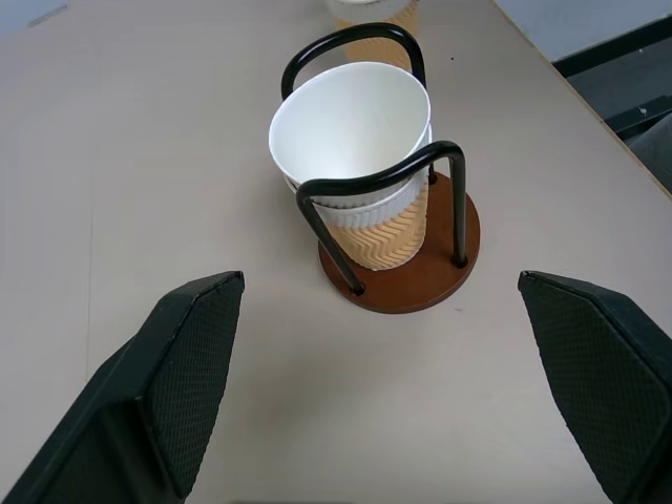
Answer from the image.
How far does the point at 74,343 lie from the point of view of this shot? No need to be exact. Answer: approx. 30 cm
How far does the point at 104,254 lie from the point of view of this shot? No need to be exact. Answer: approx. 33 cm
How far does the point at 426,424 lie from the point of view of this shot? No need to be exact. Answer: approx. 22 cm
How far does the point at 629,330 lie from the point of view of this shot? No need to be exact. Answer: approx. 7 cm
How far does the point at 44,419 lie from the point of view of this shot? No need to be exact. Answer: approx. 28 cm
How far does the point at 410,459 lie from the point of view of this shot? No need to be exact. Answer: approx. 21 cm
